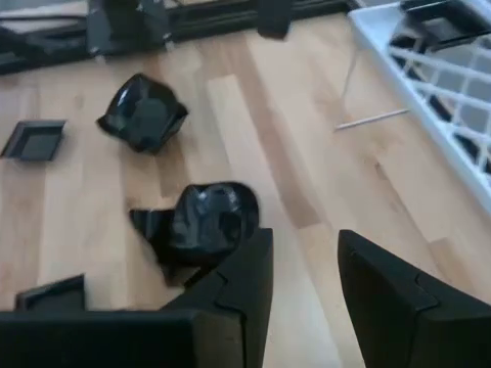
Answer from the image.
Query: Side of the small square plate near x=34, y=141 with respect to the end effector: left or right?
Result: Left.
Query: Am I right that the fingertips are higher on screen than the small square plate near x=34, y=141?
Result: No.
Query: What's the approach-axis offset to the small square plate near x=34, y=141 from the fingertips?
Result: 31.2 centimeters.
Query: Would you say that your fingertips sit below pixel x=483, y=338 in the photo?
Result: No.
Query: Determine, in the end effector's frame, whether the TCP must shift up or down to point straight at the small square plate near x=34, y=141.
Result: Down.
